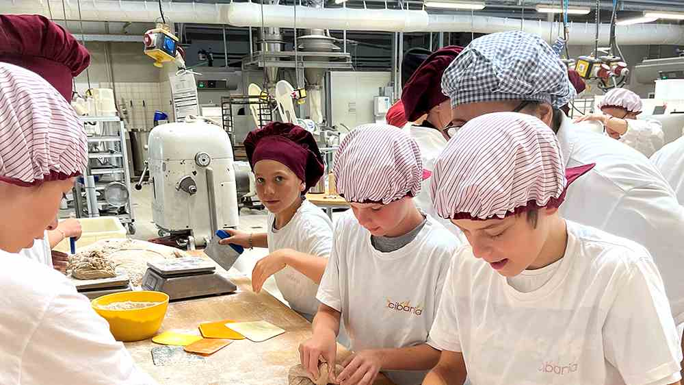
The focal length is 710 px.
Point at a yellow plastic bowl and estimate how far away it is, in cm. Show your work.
Pixel: (133, 316)
Edge pixels: (97, 313), (165, 314)
Size in the image = √((165 - 97)² + (314 - 313)²) = 68 px
Real size ≈ 19.0 cm
Distance from the camera = focal length × real size / size in the image = 710 × 19.0 / 68 = 198.4 cm
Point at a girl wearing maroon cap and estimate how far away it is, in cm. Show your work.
Pixel: (288, 214)
Edge pixels: (278, 122), (301, 315)
Size in the image = √((301 - 278)² + (315 - 122)²) = 194 px
Real size ≈ 65.8 cm
Distance from the camera = focal length × real size / size in the image = 710 × 65.8 / 194 = 240.8 cm
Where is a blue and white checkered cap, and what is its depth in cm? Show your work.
Pixel: (507, 72)
Edge pixels: (444, 72), (566, 72)
Size in the image = 566 - 444 = 122 px
Real size ≈ 28.7 cm
Distance from the camera = focal length × real size / size in the image = 710 × 28.7 / 122 = 167.0 cm
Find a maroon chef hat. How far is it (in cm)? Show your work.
Pixel: (286, 150)
Edge pixels: (249, 133), (323, 167)
Size in the image = √((323 - 249)² + (167 - 133)²) = 81 px
Real size ≈ 28.5 cm
Distance from the camera = focal length × real size / size in the image = 710 × 28.5 / 81 = 249.8 cm
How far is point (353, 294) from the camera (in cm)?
194.7
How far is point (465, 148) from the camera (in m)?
1.370
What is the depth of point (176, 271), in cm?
228.5
